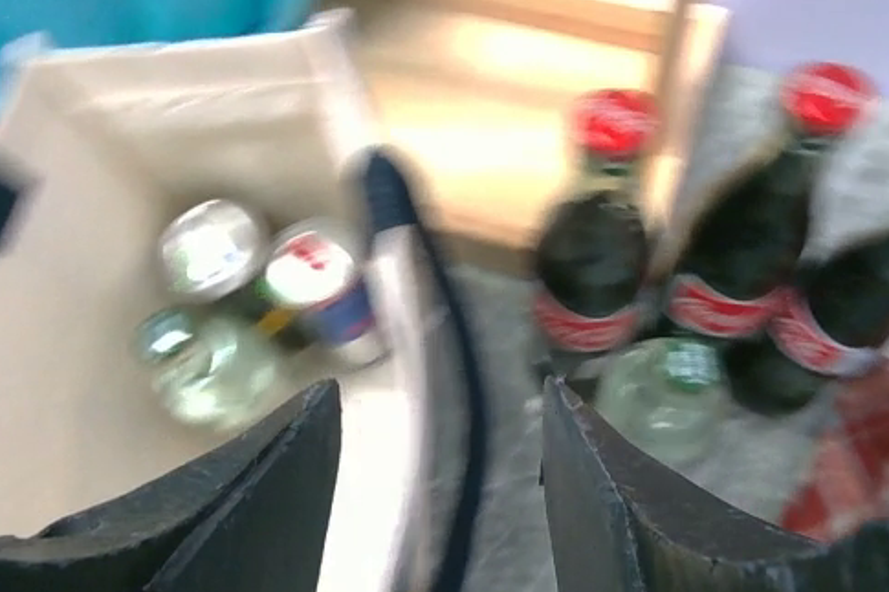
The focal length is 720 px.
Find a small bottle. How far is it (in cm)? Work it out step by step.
Location: (215, 371)
Endpoints: (195, 424), (214, 315)
Span in pixels = sqrt((214 - 195)**2 + (424 - 315)**2) = 111 px
True span ~ 6.1 cm
Depth = focal length * true span / span in pixels = 720 * 6.1 / 111 = 39.6 cm
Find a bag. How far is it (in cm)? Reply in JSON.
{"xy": [19, 422], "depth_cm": 31.8}
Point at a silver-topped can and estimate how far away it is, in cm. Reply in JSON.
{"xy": [312, 275], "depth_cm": 40.0}
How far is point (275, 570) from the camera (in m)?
0.101
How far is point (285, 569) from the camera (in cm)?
10.5
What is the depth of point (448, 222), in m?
0.497
